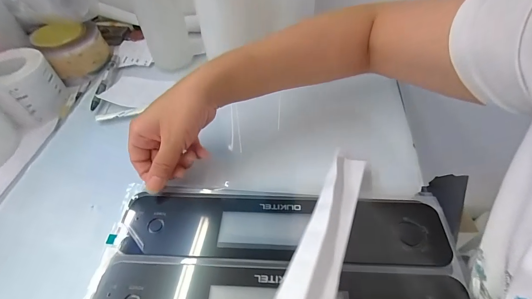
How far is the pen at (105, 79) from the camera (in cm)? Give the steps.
Edge pixels: (118, 56), (93, 111)
Actual size across the view ≈ 9.9 cm
Size in the image = √((118 − 93)² + (111 − 56)²) = 60 px
Focal length ≈ 290 px
Distance = focal length × actual size ÷ size in the image = 290 × 9.9 ÷ 60 = 47.9 cm
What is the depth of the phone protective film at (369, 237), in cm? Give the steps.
Edge pixels: (128, 224), (446, 234)
Actual size across the view ≈ 32.1 cm
Size in the image = √((446 − 128)² + (234 − 224)²) = 318 px
Distance = focal length × actual size ÷ size in the image = 290 × 32.1 ÷ 318 = 29.3 cm
